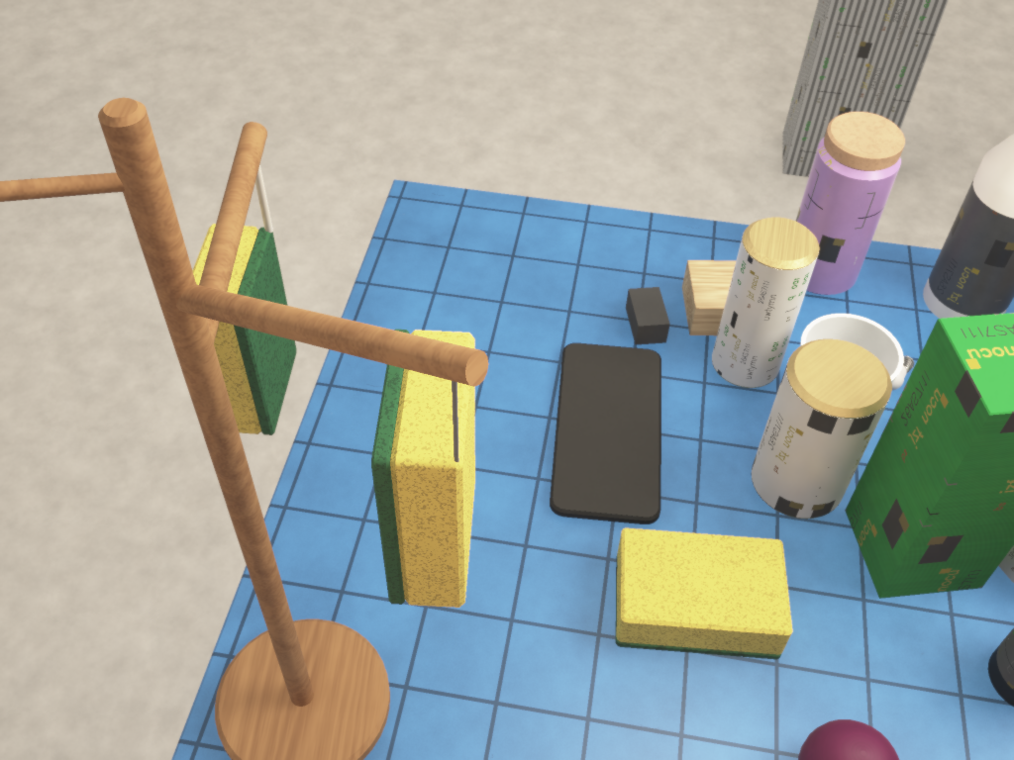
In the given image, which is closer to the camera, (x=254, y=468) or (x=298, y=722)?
(x=298, y=722)

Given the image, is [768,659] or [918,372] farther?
[768,659]

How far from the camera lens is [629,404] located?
787 mm

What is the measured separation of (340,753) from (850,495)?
39.4 cm

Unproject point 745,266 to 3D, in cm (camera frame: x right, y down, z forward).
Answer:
(16.6, -7.9, 72.9)

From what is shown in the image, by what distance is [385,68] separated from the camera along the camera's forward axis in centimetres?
265.6

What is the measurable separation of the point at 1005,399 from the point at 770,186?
1.92 m

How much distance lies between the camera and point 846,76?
7.210 ft

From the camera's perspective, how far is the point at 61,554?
67.89 inches

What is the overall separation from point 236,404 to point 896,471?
406 millimetres

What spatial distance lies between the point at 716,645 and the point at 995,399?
0.23 m

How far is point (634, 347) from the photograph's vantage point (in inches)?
32.51

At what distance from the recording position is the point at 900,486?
2.132 ft

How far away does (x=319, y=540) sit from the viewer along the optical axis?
0.71 m

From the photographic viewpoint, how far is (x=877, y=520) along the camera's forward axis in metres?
0.69

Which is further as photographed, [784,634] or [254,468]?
[254,468]

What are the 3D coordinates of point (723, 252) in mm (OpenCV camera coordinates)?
(189, -111, 911)
